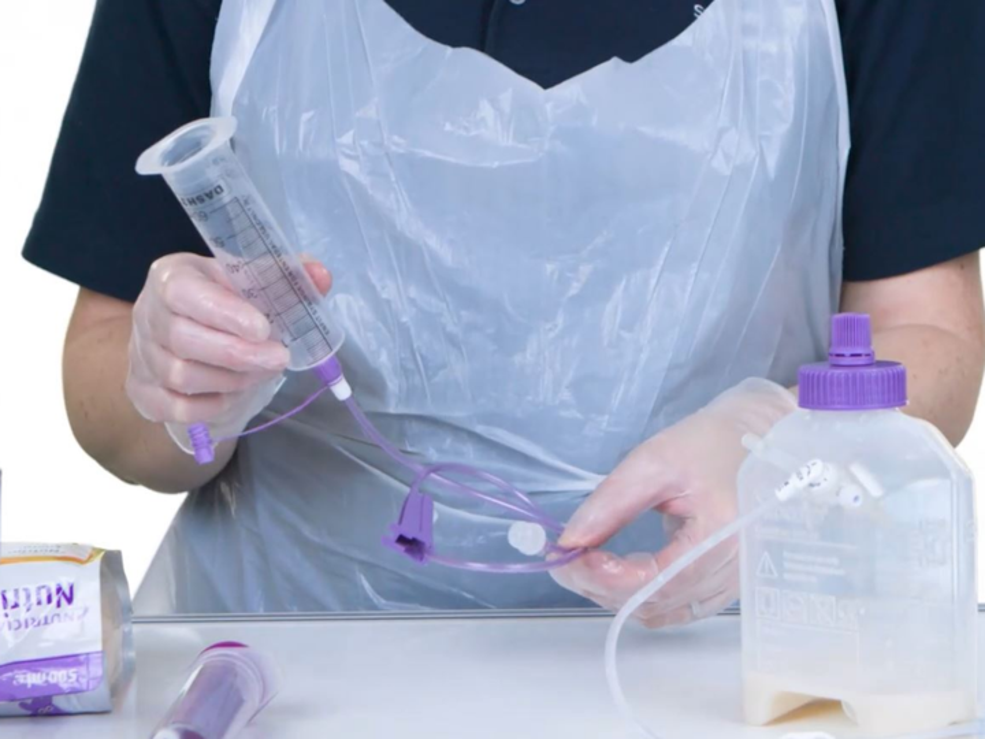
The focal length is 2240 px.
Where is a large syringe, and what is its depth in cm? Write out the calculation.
Position in the image: (244, 249)
Opposite edges: (192, 123), (296, 370)
Apparent size = √((296 − 192)² + (370 − 123)²) = 268 px
Actual size ≈ 14.0 cm
Distance = focal length × actual size ÷ apparent size = 2240 × 14.0 ÷ 268 = 117.0 cm
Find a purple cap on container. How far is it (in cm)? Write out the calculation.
Position in the image: (851, 372)
Opposite edges: (800, 370), (904, 375)
Apparent size = √((904 − 800)² + (375 − 370)²) = 104 px
Actual size ≈ 4.7 cm
Distance = focal length × actual size ÷ apparent size = 2240 × 4.7 ÷ 104 = 101.2 cm
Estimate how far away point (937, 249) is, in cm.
136.3
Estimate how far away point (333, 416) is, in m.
1.40
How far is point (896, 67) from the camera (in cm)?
136.7
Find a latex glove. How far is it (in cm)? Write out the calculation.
Position in the image: (684, 505)
Opposite edges: (608, 606), (761, 382)
Apparent size = √((761 − 608)² + (606 − 382)²) = 271 px
Actual size ≈ 13.9 cm
Distance = focal length × actual size ÷ apparent size = 2240 × 13.9 ÷ 271 = 114.9 cm
